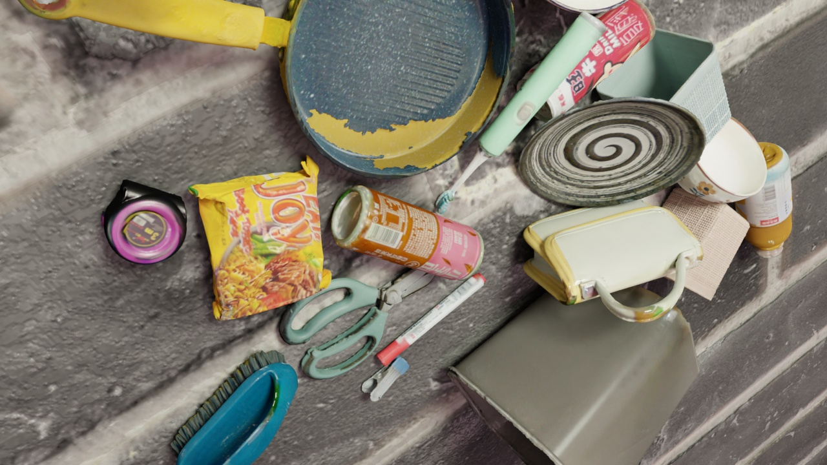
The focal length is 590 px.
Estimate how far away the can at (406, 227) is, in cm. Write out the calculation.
Endpoints: (332, 209), (481, 259)
Real size ≈ 14.8 cm
Apparent size = √((481 − 332)² + (259 − 209)²) = 157 px
Distance = focal length × real size ÷ apparent size = 590 × 14.8 ÷ 157 = 55.6 cm
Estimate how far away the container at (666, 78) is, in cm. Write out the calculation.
Endpoints: (614, 70), (730, 118)
Real size ≈ 13.2 cm
Apparent size = √((730 − 614)² + (118 − 70)²) = 126 px
Distance = focal length × real size ÷ apparent size = 590 × 13.2 ÷ 126 = 61.8 cm
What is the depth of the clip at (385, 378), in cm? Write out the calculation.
Endpoints: (367, 394), (405, 359)
Real size ≈ 5.6 cm
Apparent size = √((405 − 367)² + (394 − 359)²) = 52 px
Distance = focal length × real size ÷ apparent size = 590 × 5.6 ÷ 52 = 63.5 cm
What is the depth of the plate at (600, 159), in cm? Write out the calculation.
Endpoints: (519, 175), (703, 129)
Real size ≈ 19.2 cm
Apparent size = √((703 − 519)² + (175 − 129)²) = 190 px
Distance = focal length × real size ÷ apparent size = 590 × 19.2 ÷ 190 = 59.6 cm
